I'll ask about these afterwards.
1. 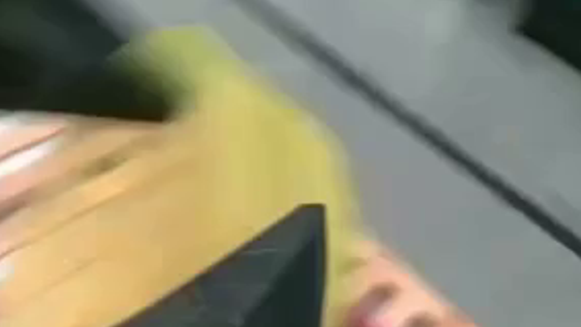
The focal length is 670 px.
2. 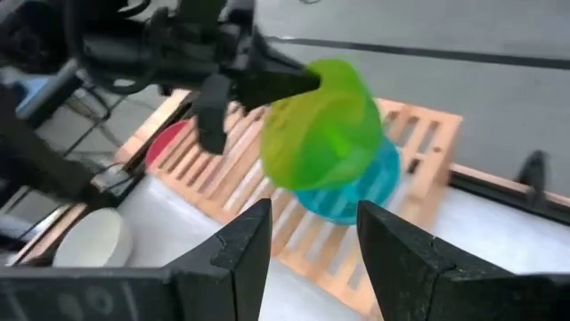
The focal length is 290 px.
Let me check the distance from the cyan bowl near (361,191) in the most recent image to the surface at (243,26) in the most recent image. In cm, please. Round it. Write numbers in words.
twenty centimetres
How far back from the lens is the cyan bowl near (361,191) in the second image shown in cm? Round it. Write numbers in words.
thirty-two centimetres
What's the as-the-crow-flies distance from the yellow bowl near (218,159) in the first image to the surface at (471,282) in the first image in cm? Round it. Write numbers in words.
one hundred sixty-five centimetres
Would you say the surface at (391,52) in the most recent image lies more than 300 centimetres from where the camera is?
no
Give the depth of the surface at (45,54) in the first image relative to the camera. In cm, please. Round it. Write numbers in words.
nineteen centimetres
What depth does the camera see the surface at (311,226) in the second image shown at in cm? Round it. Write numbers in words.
thirty-four centimetres
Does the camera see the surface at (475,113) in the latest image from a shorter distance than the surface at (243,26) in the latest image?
no
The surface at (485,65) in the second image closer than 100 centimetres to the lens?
no
